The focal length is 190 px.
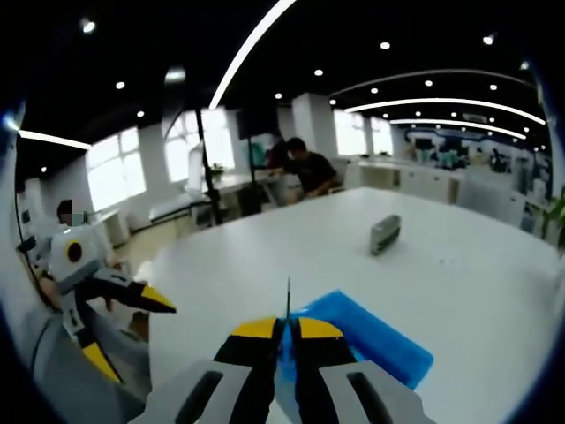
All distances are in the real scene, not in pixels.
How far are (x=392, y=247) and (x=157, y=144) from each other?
4.337 meters

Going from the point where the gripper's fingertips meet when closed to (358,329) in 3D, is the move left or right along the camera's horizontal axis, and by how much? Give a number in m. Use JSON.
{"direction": "right", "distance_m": 0.094}

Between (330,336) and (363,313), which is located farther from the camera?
(363,313)

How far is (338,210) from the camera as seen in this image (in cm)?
74.2

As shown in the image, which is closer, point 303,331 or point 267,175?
point 303,331

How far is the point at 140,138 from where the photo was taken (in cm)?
278.8

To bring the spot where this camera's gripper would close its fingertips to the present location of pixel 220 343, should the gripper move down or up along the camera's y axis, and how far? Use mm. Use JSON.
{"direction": "down", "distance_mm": 117}

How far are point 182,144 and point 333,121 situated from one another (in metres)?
3.322

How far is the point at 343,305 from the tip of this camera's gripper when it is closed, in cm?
13.8

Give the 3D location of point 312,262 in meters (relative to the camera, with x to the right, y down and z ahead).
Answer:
(0.063, 0.085, 0.416)

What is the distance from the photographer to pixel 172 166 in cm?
330.0

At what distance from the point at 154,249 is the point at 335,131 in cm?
416.4

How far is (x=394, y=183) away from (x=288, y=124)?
288.9 cm

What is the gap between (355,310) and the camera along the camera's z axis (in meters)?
0.212

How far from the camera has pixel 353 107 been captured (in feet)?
13.916

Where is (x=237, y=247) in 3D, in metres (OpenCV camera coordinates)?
(-0.140, 0.065, 0.529)

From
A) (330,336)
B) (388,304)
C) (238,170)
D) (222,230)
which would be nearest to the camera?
(330,336)

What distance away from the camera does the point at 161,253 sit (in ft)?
1.754

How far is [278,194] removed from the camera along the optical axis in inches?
95.52

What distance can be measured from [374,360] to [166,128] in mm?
1204

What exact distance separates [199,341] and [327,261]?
31.2cm

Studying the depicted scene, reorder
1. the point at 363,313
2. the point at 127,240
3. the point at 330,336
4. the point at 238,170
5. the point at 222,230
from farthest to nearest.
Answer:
the point at 238,170
the point at 127,240
the point at 222,230
the point at 363,313
the point at 330,336

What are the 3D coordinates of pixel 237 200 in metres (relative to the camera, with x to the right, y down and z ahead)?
(-0.715, -0.381, 2.739)

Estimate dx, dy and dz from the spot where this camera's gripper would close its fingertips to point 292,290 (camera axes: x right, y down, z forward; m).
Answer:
(0.010, 0.060, 0.212)

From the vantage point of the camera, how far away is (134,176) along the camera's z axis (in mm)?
2929

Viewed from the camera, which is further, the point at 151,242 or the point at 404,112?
the point at 404,112

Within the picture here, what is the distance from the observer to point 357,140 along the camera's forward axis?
190.90 inches
